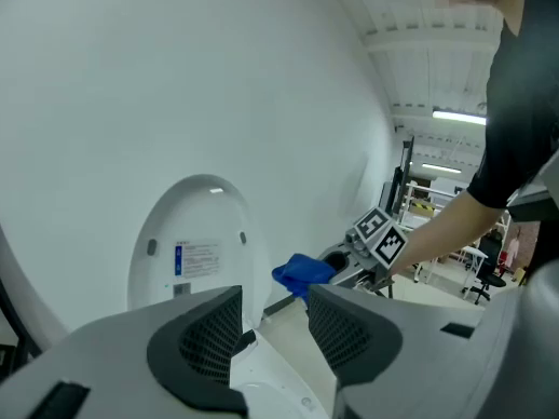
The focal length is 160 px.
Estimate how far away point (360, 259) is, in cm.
25.6
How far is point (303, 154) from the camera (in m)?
0.78
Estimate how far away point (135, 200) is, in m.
0.32
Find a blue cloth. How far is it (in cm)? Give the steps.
Location: (303, 271)
Opposite edges: (287, 289), (316, 260)
Size in the image = √((316 - 287)² + (289 - 260)²) = 41 px
True size ≈ 7.0 cm
Distance = focal length × true size / size in the image = 160 × 7.0 / 41 = 27.3 cm
